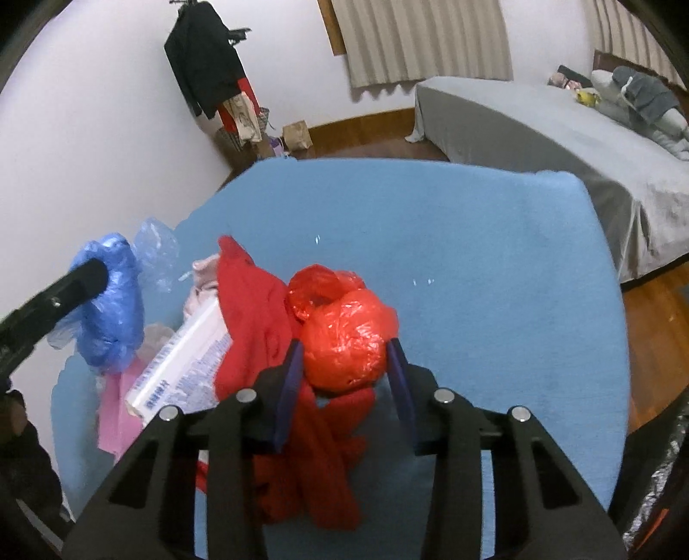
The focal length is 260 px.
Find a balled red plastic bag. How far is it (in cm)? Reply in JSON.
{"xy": [345, 335], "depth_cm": 11.9}
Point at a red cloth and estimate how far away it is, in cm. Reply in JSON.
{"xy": [307, 477], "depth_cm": 9.0}
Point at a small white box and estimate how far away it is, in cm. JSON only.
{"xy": [180, 376], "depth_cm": 9.6}
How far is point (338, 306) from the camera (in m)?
0.130
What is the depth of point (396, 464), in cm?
10.7
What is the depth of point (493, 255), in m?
0.182
